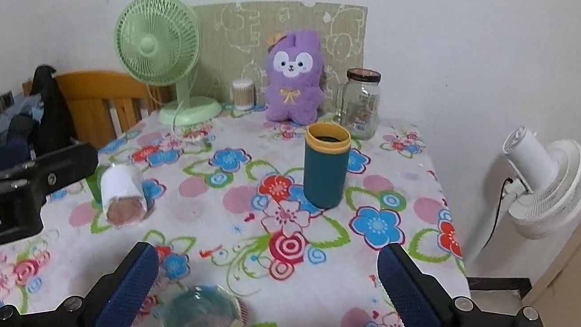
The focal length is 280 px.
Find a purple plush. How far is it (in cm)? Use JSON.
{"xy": [295, 62], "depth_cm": 59.1}
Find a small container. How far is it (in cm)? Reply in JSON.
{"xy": [357, 100], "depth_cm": 52.7}
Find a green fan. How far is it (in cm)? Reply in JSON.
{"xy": [156, 30], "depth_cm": 49.1}
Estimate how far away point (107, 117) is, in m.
0.91
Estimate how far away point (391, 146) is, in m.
0.55
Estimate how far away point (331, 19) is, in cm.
58.2
